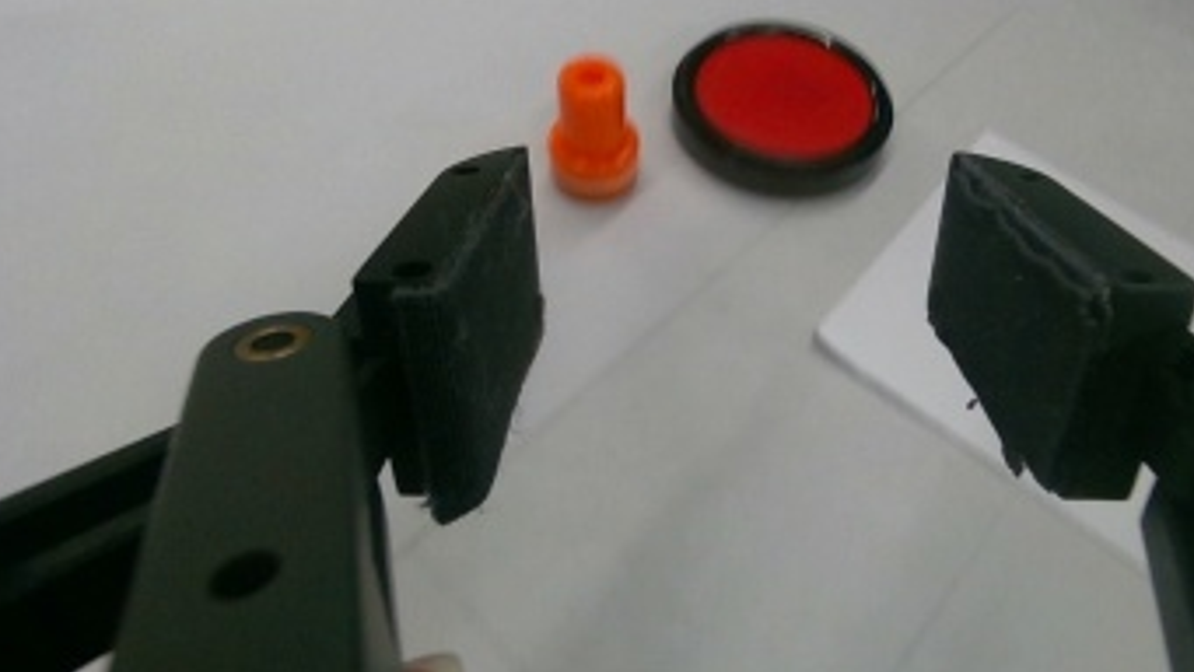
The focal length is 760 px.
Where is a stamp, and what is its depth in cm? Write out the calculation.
Position in the image: (589, 127)
Edges: (593, 57), (593, 201)
Span in pixels = 201 - 57 = 144 px
Physical span ≈ 3.9 cm
Distance from the camera = focal length * physical span / span in pixels = 760 * 3.9 / 144 = 20.6 cm
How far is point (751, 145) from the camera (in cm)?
22.1
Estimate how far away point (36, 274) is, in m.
0.190
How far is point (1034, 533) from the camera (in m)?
0.174
